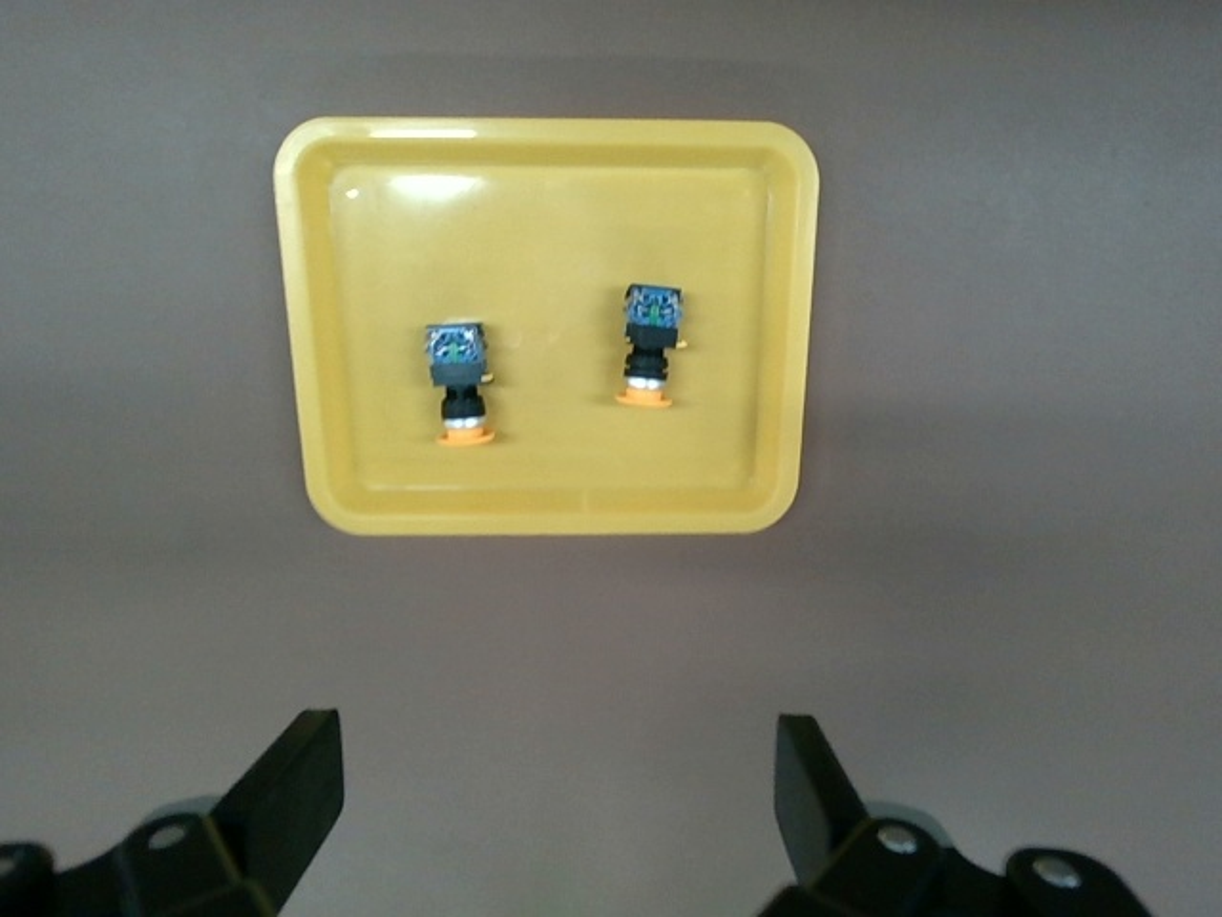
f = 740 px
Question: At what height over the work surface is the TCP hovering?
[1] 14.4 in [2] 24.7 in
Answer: 1

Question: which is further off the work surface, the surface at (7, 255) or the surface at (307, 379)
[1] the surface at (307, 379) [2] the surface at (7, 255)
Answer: 1

